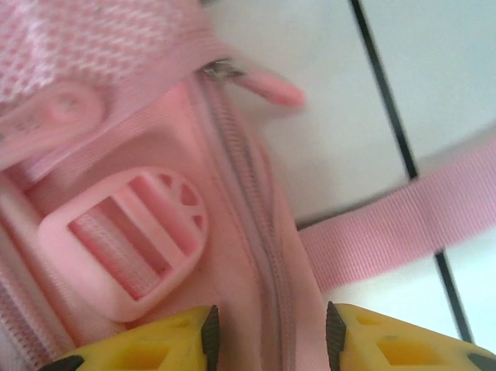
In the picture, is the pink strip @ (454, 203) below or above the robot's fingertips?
above
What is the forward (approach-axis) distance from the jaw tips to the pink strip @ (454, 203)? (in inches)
around 1.4 in
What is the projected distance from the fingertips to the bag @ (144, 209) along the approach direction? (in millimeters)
around 14 mm
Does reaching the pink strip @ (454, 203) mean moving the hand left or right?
right
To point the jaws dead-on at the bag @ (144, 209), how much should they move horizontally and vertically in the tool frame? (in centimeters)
left: 3.6 cm, up: 2.9 cm
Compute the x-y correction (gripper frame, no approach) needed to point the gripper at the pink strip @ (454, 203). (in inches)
right: 2.5 in, up: 0.8 in
